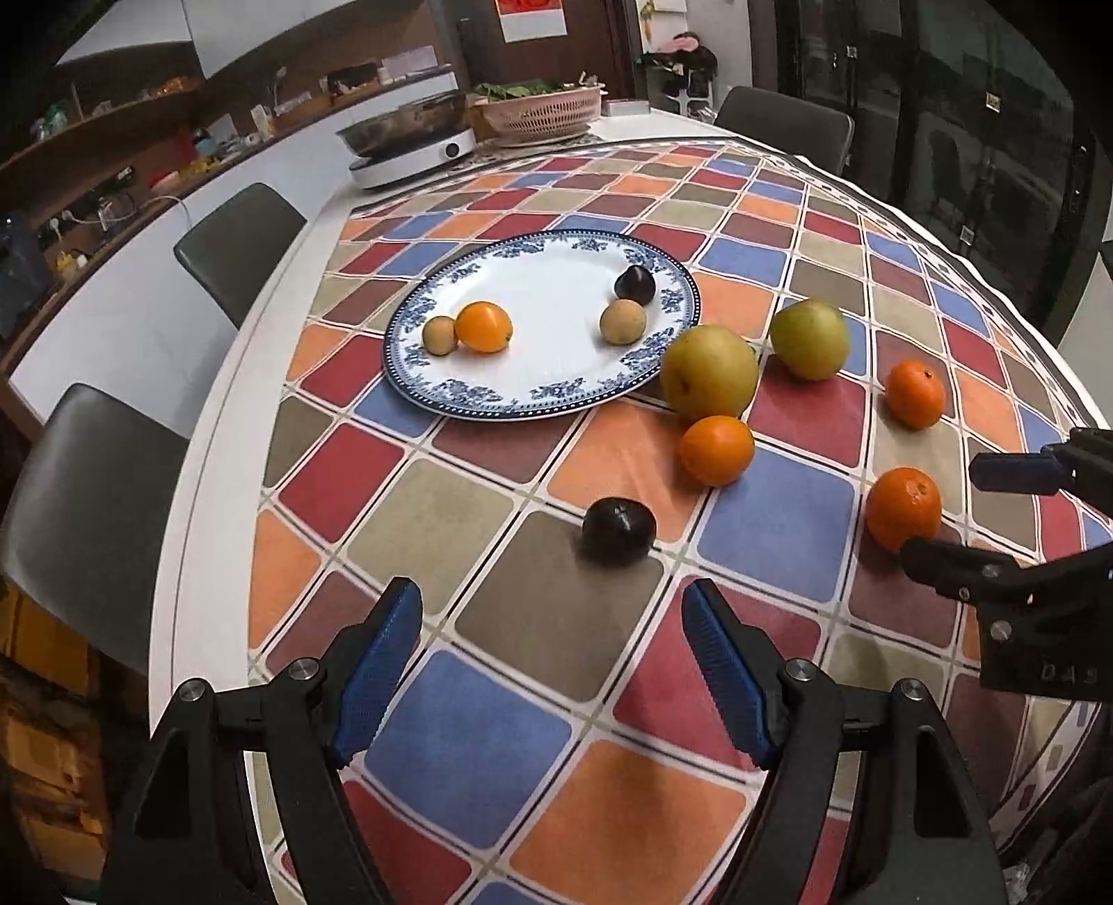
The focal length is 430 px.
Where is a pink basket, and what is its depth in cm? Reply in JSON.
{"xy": [540, 115], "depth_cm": 54.3}
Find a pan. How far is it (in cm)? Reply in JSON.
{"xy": [406, 123], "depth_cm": 51.3}
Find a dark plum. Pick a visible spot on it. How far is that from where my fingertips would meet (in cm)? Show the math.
Where the fingertips would meet: at (551, 585), depth ≈ 13.1 cm
Dark plum: at (618, 531), depth ≈ 16.3 cm
Ahead = object depth − fingertip depth = 16.3 − 13.1 = 3.2 cm
Right of the fingertips ≈ 2.6 cm
Down from the fingertips ≈ -1.2 cm
Distance = √(ahead² + right² + down²) = √(3.2² + 2.6² + (-1.2)²) = 4.3 cm
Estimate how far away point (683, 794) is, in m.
0.119
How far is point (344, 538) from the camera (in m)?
0.206
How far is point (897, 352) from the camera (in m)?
0.220
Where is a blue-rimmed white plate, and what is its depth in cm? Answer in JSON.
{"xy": [543, 397], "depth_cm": 22.2}
